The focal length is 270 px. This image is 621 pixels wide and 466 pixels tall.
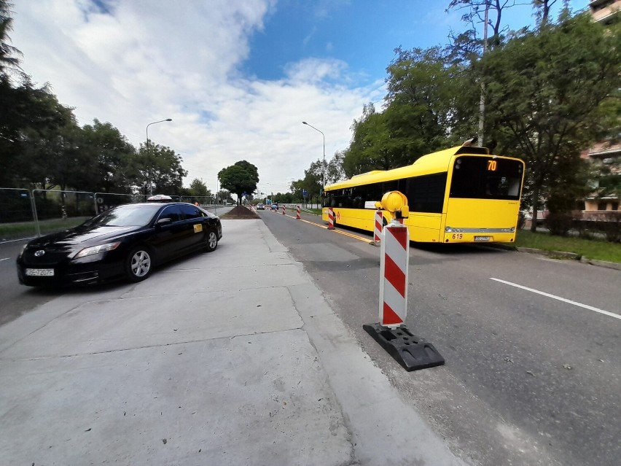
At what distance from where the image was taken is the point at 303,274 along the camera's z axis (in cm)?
590

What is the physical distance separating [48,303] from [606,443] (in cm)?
662

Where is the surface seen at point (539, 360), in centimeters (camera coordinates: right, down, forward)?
(230, 128, 271)

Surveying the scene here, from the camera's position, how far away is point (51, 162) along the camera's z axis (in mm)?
21922

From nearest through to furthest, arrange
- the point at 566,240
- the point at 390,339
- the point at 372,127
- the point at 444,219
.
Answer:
the point at 390,339, the point at 444,219, the point at 566,240, the point at 372,127

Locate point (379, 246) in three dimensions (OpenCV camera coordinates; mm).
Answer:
(2513, 479, 9852)

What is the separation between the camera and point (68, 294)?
471 cm

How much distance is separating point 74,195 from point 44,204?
1955 mm

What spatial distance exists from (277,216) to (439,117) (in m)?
18.9

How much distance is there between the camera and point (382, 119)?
21.2m

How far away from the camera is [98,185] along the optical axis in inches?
1161

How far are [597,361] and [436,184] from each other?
6403 millimetres

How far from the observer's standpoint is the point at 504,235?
8406 millimetres

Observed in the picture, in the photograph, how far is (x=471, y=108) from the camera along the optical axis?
38.3 ft

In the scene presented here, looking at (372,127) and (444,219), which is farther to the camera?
(372,127)

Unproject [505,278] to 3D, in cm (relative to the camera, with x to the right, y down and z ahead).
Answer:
(406, 94, 562)

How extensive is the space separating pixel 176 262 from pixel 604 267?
10672 mm

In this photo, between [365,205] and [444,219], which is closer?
[444,219]

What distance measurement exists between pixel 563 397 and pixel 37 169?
30.5m

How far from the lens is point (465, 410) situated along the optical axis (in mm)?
2070

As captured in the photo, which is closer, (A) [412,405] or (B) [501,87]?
(A) [412,405]

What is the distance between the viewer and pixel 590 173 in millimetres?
11242

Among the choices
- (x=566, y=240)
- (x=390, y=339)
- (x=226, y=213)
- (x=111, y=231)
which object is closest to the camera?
(x=390, y=339)
